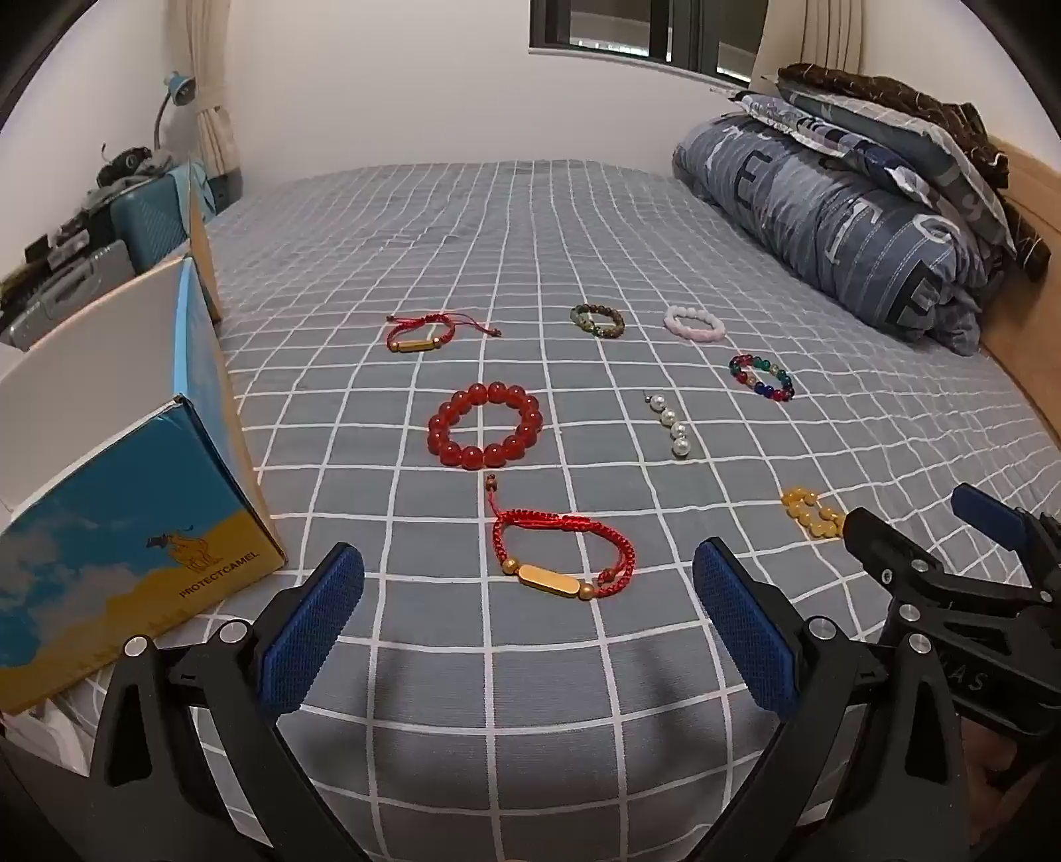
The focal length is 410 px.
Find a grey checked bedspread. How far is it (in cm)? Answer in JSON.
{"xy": [481, 717], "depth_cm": 13.3}
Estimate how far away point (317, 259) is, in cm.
55.7
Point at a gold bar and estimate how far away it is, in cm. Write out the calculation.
Position in the image: (561, 585)
Endpoints: (517, 572), (579, 589)
Apparent size = sqrt((579 - 517)**2 + (589 - 572)**2) = 64 px
Real size ~ 3.0 cm
Distance = focal length * real size / apparent size = 410 * 3.0 / 64 = 19.2 cm
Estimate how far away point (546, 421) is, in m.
0.273
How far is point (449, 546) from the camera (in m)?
0.198
